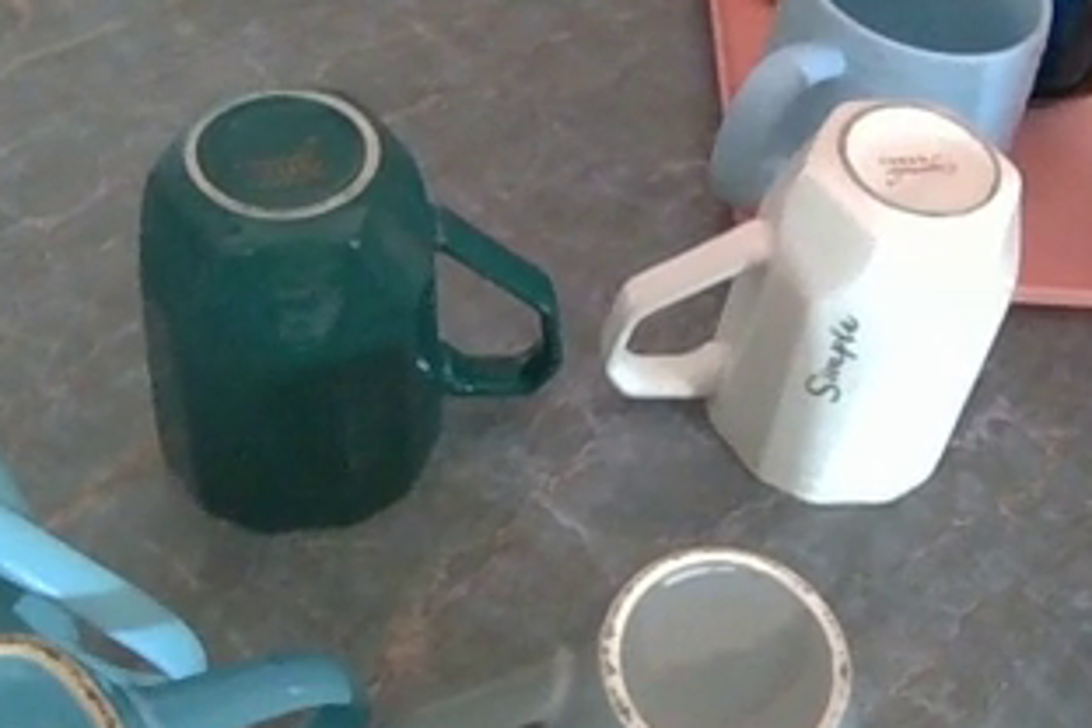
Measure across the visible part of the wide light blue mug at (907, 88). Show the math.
Actual size ≈ 9.4 cm
Opposite edges: (770, 29), (1014, 134)
Apparent size = √((1014 − 770)² + (134 − 29)²) = 266 px
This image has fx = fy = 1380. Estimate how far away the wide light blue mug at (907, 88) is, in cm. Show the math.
Distance = focal length × actual size ÷ apparent size = 1380 × 9.4 ÷ 266 = 48.8 cm
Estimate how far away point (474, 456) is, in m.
0.424
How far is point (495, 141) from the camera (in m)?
0.520
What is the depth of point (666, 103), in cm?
55.1
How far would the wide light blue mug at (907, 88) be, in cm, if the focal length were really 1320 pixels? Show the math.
Distance = focal length × actual size ÷ apparent size = 1320 × 9.4 ÷ 266 = 46.6 cm
